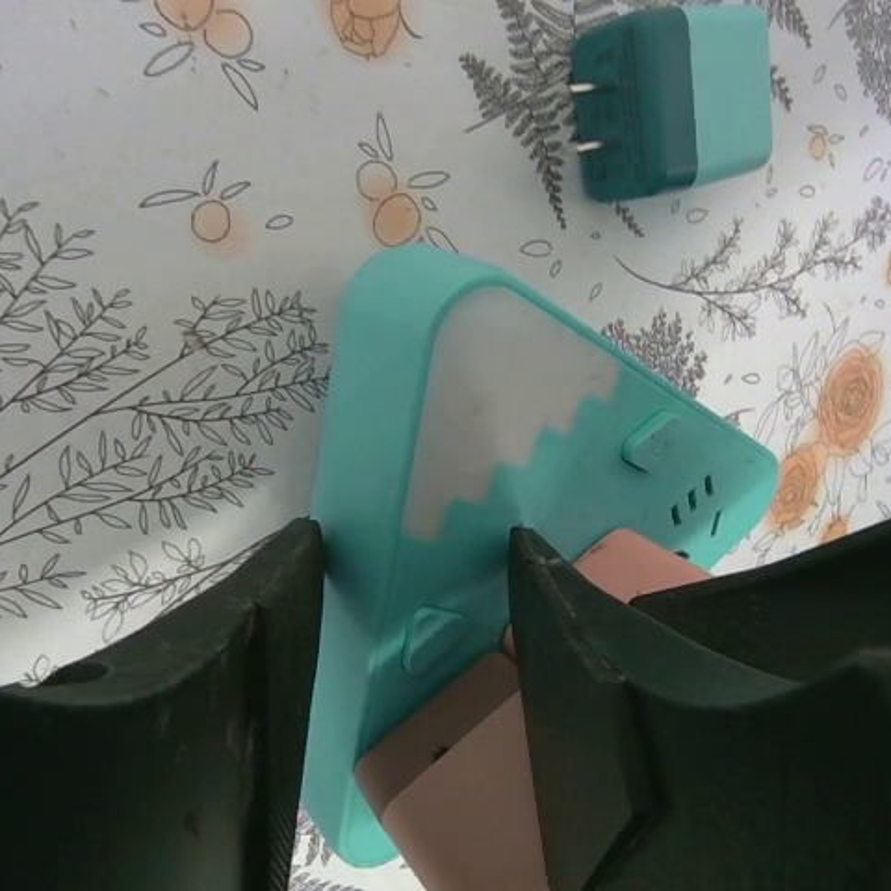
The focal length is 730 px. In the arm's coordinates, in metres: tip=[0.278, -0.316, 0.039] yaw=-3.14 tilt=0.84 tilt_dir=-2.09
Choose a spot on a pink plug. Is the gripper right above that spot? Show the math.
Pink plug: at (461, 782)
Spot straight below the gripper: (413, 538)
Error right in the image ~ -0.002 m
Error up in the image ~ -0.041 m
Image right, in the arm's axes = (cos(yaw), sin(yaw)) = (cos(-3.14), sin(-3.14)) = (-1.000, -0.002)
Image up, in the arm's axes = (-sin(yaw), cos(yaw)) = (0.002, -1.000)
Move = error right * image right + error up * image up = -0.002 * (-1.000, -0.002) + (-0.041) * (0.002, -1.000) = (0.002, 0.041) m
Goal = tip + move = (0.278, -0.316) + (0.002, 0.041) = (0.280, -0.275) m
Length of the move = sqrt(0.002**2 + 0.041**2) = 0.041 m
Lined up (within 0.02 m)? 0.041 >= 0.02, so no
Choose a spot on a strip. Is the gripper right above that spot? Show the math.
Strip: at (379, 411)
Spot straight below the gripper: (413, 538)
Error right in the image ~ -0.012 m
Error up in the image ~ 0.028 m
Image right, in the arm's axes = (cos(yaw), sin(yaw)) = (cos(-3.14), sin(-3.14)) = (-1.000, -0.002)
Image up, in the arm's axes = (-sin(yaw), cos(yaw)) = (0.002, -1.000)
Move = error right * image right + error up * image up = -0.012 * (-1.000, -0.002) + 0.028 * (0.002, -1.000) = (0.012, -0.028) m
Goal = tip + move = (0.278, -0.316) + (0.012, -0.028) = (0.290, -0.344) m
Length of the move = sqrt(0.012**2 + (-0.028)**2) = 0.030 m
Lined up (within 0.02 m)? 0.030 >= 0.02, so no
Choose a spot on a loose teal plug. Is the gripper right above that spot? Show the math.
Loose teal plug: at (665, 103)
Spot straight below the gripper: (413, 538)
Error right in the image ~ 0.068 m
Error up in the image ~ 0.094 m
Image right, in the arm's axes = (cos(yaw), sin(yaw)) = (cos(-3.14), sin(-3.14)) = (-1.000, -0.002)
Image up, in the arm's axes = (-sin(yaw), cos(yaw)) = (0.002, -1.000)
Move = error right * image right + error up * image up = 0.068 * (-1.000, -0.002) + 0.094 * (0.002, -1.000) = (-0.068, -0.094) m
Goal = tip + move = (0.278, -0.316) + (-0.068, -0.094) = (0.210, -0.410) m
Length of the move = sqrt((-0.068)**2 + (-0.094)**2) = 0.116 m
Lined up (within 0.02 m)? 0.116 >= 0.02, so no
